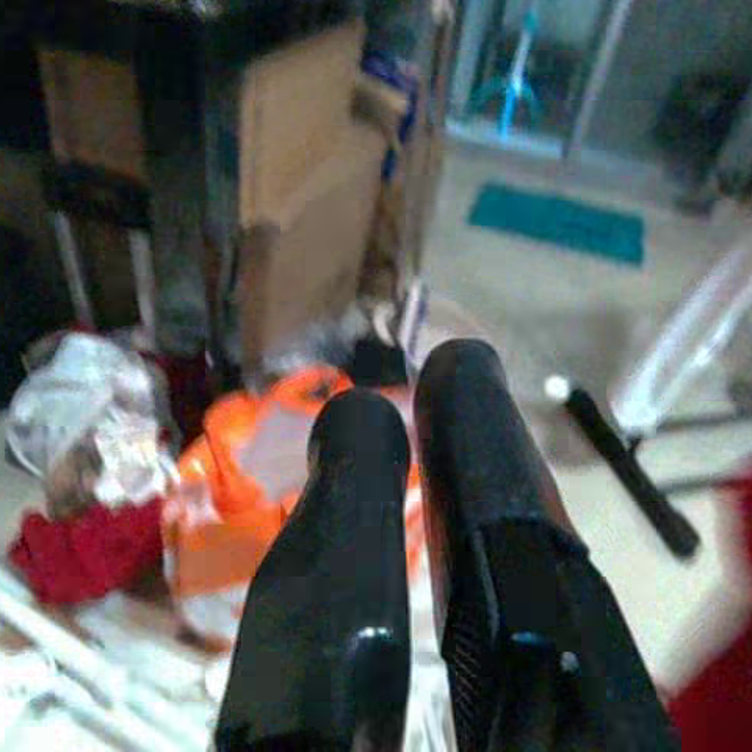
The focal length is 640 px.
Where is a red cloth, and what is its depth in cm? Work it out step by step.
Pixel: (75, 560)
Opposite edges: (83, 513), (93, 597)
Span in the image = sqrt((93 - 83)**2 + (597 - 513)**2) = 85 px
Physical span ~ 11.3 cm
Distance from the camera = focal length * physical span / span in the image = 640 * 11.3 / 85 = 85.1 cm
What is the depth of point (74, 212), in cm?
83.5
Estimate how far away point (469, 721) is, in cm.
6.3
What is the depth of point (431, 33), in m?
0.980
